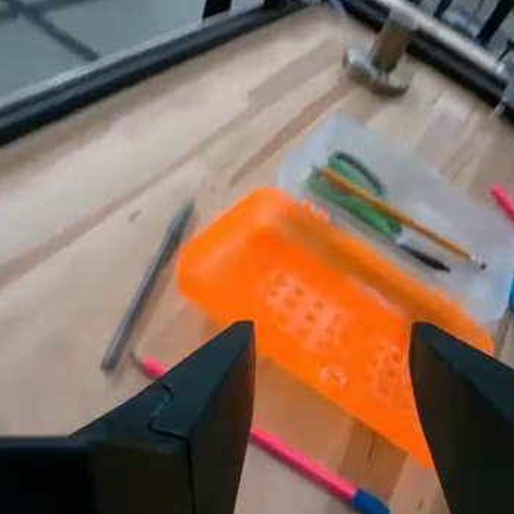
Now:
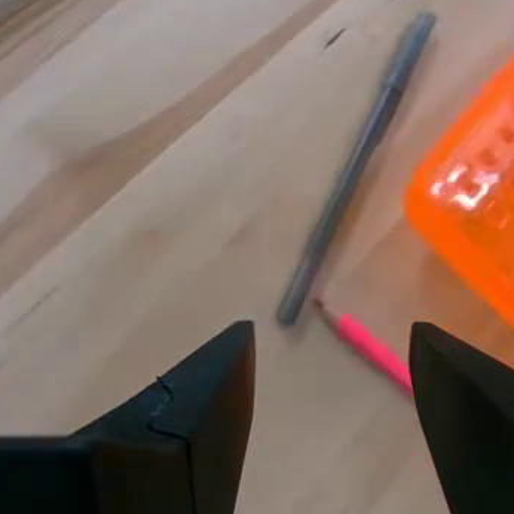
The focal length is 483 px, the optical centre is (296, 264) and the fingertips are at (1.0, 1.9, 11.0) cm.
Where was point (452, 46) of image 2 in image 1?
[206, 216]
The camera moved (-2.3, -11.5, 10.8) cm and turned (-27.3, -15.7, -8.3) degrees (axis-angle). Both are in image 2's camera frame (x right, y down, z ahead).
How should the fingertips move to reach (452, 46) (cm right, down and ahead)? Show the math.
Same point in image 1: (206, 216)
Lens distortion: small
With the camera's turn undone = (206, 216) rotated by (27.3, 15.7, 8.3) degrees = (366, -53)
Shift in y = -53 - 46 = -99 px
Pixels from centre = -53 - 264 = -317 px
Depth = (focal length × move down - pixels from centre × move ahead) / shift = (483 × (-11.5) - (-317) × 10.8) / (-99) = (-5554.5 - (-3423.6)) / (-99) = -2130.9 / (-99) = 21.5 cm
Right of the camera = (x - centre x) × depth / focal length = (452 - 296) × 21.5 / 483 = 6.9 cm
Down from the camera = (y - centre y) × depth / focal length = (46 - 264) × 21.5 / 483 = -9.7 cm
From the fingertips = (right, down, depth) - fingertips = (6.9, -9.7, 21.5) - (1.0, 1.9, 11.0) = (5.9, -11.6, 10.5) cm
Would closing now pinch that exact spot? no
